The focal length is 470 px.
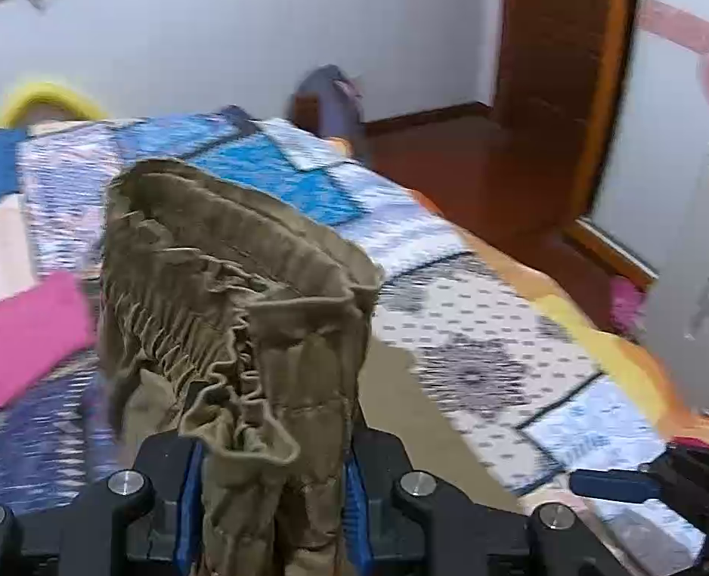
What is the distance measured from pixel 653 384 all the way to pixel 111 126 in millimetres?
879

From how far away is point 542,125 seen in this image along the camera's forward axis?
6.917ft

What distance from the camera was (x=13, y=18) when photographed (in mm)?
944

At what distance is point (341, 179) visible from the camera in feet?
2.051

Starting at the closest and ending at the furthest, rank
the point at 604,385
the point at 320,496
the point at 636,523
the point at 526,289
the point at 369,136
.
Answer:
the point at 320,496 → the point at 636,523 → the point at 604,385 → the point at 526,289 → the point at 369,136

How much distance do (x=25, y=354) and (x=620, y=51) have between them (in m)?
1.506

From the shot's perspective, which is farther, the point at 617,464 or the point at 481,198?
the point at 481,198

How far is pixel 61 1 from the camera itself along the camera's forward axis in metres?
1.011

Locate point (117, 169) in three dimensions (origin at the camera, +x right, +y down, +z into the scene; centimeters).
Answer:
(-36.5, -18.7, 64.0)

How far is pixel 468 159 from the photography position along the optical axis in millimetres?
2002

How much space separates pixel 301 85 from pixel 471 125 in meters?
1.055

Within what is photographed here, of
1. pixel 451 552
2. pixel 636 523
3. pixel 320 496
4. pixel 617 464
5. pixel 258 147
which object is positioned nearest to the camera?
pixel 451 552

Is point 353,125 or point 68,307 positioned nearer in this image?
point 68,307

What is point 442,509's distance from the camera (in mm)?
75

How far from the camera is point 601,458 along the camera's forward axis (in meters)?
0.324

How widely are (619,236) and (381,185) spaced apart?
1146 mm

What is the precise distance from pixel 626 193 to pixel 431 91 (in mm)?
1211

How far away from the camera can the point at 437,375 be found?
1.304 feet

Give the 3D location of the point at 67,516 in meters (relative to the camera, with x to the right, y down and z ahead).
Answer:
(-0.046, 0.040, 0.060)

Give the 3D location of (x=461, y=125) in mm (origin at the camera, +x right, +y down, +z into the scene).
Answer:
(585, -837, 2301)

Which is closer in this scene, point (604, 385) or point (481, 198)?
point (604, 385)

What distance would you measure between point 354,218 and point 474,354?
23.6 cm

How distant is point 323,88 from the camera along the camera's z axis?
1616mm
